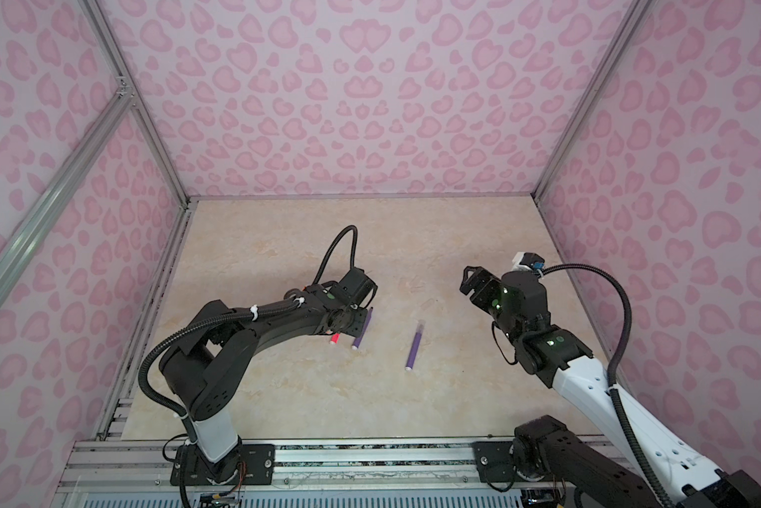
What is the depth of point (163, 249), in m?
1.156
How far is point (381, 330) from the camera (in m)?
0.939
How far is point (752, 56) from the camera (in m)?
0.628
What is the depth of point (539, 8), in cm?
84.2
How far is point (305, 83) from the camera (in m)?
0.972
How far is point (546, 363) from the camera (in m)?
0.562
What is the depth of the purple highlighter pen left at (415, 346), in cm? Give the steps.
Edges: (407, 371), (423, 321)
Physical span ≈ 13.3 cm
Apparent span = √((423 - 407)² + (371 - 321)²) = 52 px
Focal length ≈ 370 px
Depth = focal length × physical span / apparent span = 370 × 13.3 / 52 = 94.6 cm
